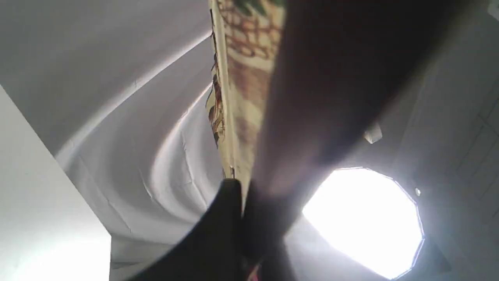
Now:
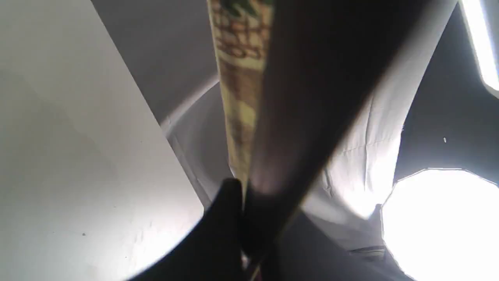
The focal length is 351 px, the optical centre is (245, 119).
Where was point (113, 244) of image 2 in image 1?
out of view
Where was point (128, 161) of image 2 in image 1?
[12, 198]
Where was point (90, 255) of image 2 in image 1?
out of view
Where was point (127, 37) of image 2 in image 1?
[17, 55]
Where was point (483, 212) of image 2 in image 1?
[383, 204]
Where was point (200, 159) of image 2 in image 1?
[111, 181]
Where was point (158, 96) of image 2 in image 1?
[58, 117]
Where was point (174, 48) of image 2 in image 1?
[74, 66]
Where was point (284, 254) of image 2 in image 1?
on the gripper
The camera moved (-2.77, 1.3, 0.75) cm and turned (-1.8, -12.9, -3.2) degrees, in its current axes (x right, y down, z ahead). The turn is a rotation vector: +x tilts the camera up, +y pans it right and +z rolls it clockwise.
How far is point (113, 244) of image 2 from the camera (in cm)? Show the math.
Match in image 1: out of view, so can't triangulate
Estimated depth ≈ 44.5 cm
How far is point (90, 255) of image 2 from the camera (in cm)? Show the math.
Match in image 1: out of view, so can't triangulate
Estimated depth ≈ 39.6 cm
